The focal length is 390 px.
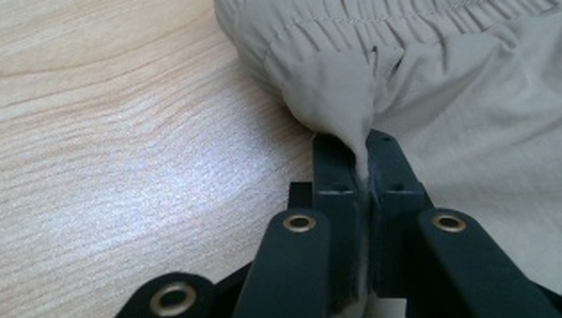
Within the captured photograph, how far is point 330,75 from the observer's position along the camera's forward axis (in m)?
0.098

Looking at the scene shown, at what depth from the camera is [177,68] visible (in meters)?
0.134

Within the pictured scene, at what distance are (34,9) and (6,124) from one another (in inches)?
1.80

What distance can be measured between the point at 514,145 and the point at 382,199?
0.054 meters

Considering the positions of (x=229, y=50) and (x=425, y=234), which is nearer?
(x=425, y=234)

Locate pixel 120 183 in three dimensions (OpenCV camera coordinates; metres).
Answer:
(-0.047, 0.007, 0.119)

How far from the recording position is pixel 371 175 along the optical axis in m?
0.086

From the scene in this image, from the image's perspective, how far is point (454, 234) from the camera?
0.067m

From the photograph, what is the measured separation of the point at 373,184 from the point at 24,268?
9.6cm

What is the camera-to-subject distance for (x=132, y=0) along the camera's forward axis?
0.144 m

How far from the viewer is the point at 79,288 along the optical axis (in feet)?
0.357

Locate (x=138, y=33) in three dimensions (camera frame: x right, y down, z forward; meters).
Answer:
(-0.050, -0.045, 0.139)

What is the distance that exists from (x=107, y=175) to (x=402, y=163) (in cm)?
8.6

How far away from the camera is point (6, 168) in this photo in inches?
4.78

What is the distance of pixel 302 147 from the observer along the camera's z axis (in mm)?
118

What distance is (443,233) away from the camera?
0.067m

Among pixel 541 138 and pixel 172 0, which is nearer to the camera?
pixel 541 138

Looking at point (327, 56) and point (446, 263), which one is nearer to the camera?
point (446, 263)

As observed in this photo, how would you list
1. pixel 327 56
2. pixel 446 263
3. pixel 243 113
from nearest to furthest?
pixel 446 263, pixel 327 56, pixel 243 113

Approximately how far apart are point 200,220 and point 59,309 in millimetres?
41

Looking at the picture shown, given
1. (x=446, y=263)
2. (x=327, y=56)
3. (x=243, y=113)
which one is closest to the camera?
(x=446, y=263)

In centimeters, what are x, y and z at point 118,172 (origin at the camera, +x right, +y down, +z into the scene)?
(-4.8, 0.4, 12.0)
